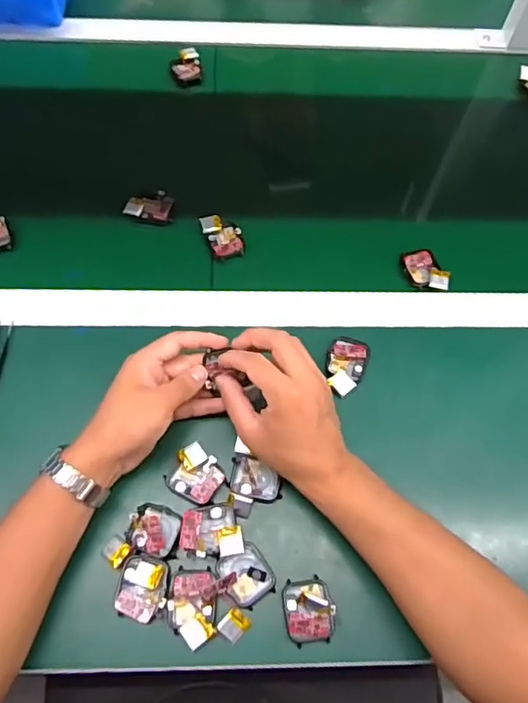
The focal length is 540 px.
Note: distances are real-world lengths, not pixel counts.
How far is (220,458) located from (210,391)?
5.9 centimetres

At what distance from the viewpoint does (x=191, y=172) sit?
4.153 ft

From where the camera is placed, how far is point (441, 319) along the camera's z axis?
549 mm

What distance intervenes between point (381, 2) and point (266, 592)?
82.9 cm

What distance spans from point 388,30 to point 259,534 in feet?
2.305

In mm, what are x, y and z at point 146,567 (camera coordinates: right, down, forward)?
(-94, 173, 431)

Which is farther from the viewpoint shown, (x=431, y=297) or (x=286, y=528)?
(x=431, y=297)

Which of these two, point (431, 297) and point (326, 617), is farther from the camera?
point (431, 297)

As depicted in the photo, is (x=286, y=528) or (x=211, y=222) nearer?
(x=286, y=528)

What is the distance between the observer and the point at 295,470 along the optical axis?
42.2 centimetres

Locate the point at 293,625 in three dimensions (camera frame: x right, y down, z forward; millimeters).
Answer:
(22, 210, 413)

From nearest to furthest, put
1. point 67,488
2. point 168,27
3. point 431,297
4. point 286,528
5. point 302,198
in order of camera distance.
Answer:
point 67,488, point 286,528, point 431,297, point 168,27, point 302,198

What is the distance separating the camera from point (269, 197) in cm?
120.7

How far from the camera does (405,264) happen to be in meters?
0.571

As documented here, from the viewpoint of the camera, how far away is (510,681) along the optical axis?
349 mm

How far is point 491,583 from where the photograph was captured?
381 mm

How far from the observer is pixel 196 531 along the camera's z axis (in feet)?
1.441

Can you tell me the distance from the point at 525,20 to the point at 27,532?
0.819 metres

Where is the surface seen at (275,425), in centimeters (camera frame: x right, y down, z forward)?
(0.9, 5.7, 41.2)

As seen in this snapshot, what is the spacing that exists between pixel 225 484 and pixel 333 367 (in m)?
0.149

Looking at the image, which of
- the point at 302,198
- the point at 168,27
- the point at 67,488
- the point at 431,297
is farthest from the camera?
the point at 302,198

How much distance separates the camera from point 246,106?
3.871 feet

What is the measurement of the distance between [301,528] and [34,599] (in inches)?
8.42
